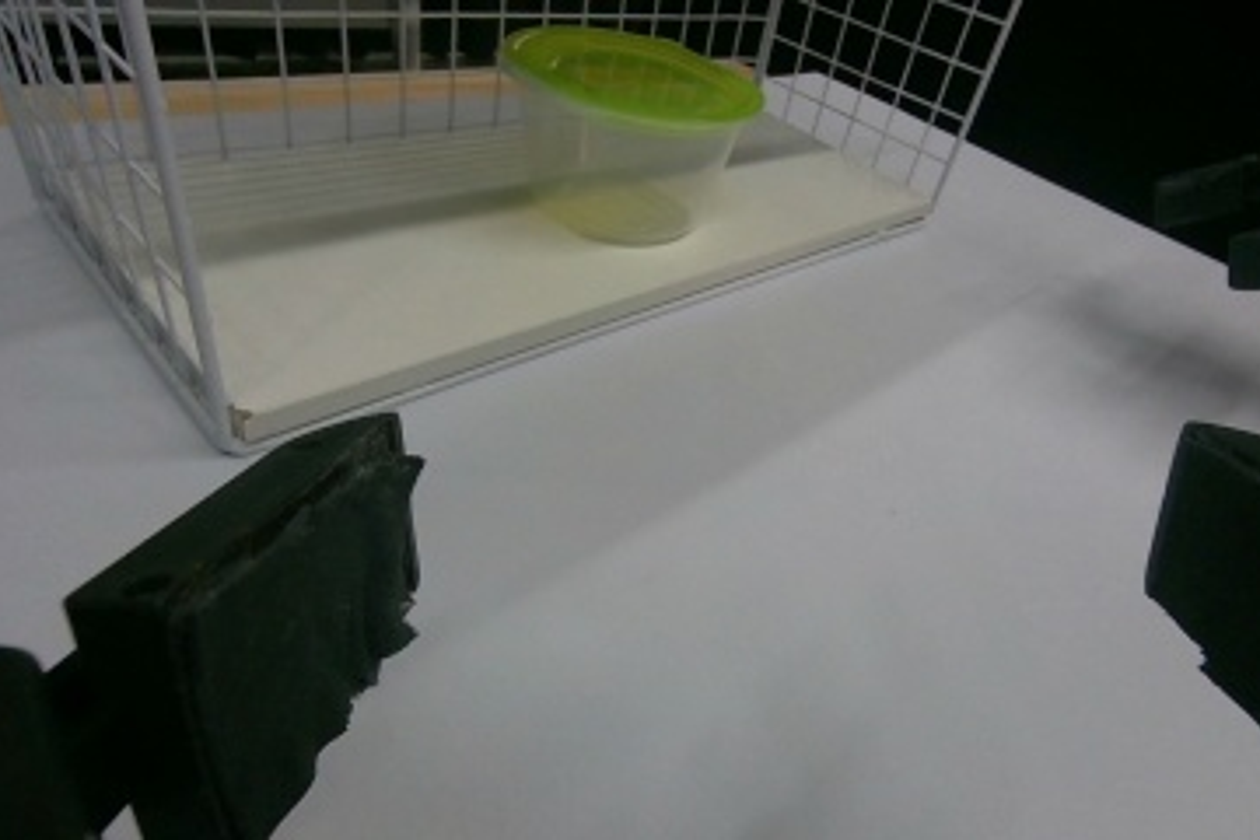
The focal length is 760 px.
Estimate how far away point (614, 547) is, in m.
0.215
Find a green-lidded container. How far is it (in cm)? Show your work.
Pixel: (642, 110)
Endpoints: (526, 136), (736, 136)
Size in the image = 736 - 526 = 210 px
Physical size ≈ 8.4 cm
Depth = focal length * physical size / size in the image = 760 * 8.4 / 210 = 30.4 cm
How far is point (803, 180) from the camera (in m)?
0.434
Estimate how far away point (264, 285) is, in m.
0.246
